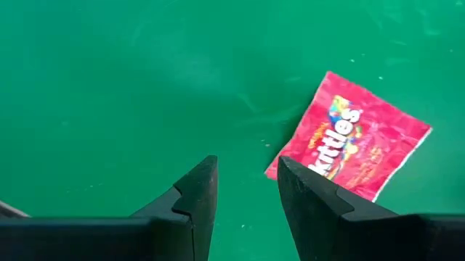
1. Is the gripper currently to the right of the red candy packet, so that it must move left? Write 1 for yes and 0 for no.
0
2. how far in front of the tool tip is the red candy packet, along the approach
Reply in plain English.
Along the tool axis, the red candy packet sits beyond the tool tip by 0.049 meters.
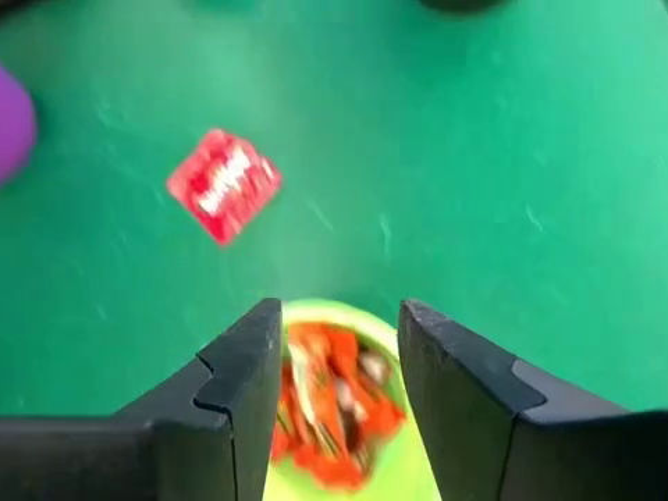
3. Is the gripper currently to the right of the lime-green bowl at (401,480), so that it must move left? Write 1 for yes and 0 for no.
0
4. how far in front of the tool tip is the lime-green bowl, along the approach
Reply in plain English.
Along the tool axis, the lime-green bowl sits beyond the tool tip by 0.119 meters.
